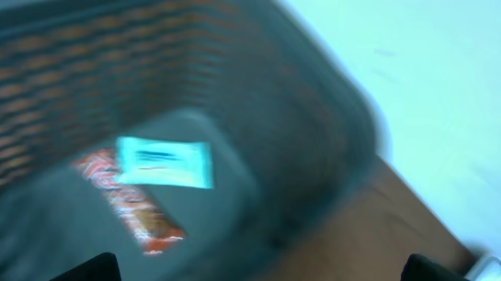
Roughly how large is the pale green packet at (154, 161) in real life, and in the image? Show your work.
Real size ≈ 14.2 cm
Edges: (117, 159), (211, 165)
Size in the image = √((211 − 117)² + (165 − 159)²) = 94 px
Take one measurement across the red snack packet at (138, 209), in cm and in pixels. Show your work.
Real size ≈ 17.9 cm
Edges: (92, 153), (168, 247)
Size in the image = √((168 − 92)² + (247 − 153)²) = 121 px
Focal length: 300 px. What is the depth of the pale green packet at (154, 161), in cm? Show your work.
Depth = focal length × real size / size in the image = 300 × 14.2 / 94 = 45.3 cm
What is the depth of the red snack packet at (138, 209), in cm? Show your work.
Depth = focal length × real size / size in the image = 300 × 17.9 / 121 = 44.4 cm
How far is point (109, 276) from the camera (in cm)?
9.7
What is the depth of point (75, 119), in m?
0.375
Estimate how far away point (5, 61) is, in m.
0.265
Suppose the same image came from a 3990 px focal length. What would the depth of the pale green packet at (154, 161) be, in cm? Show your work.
Depth = focal length × real size / size in the image = 3990 × 14.2 / 94 = 602.7 cm
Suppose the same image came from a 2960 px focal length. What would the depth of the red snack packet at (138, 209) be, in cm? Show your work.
Depth = focal length × real size / size in the image = 2960 × 17.9 / 121 = 437.9 cm
